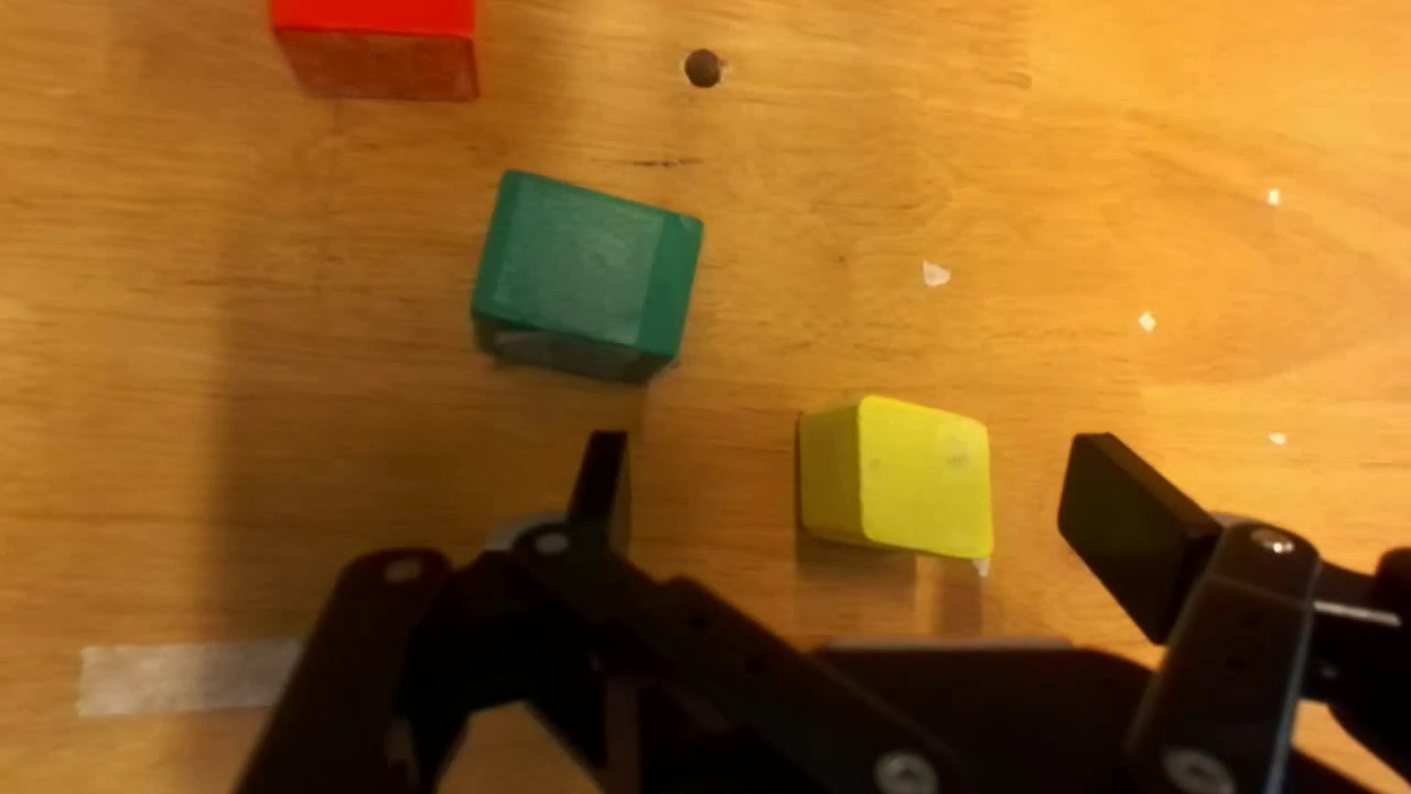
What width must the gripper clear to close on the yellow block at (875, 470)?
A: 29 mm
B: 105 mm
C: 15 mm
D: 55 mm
A: 29 mm
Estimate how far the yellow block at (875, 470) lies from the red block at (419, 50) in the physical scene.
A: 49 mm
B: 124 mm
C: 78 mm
B: 124 mm
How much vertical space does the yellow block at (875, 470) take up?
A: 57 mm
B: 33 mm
B: 33 mm
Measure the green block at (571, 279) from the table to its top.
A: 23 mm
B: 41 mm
B: 41 mm
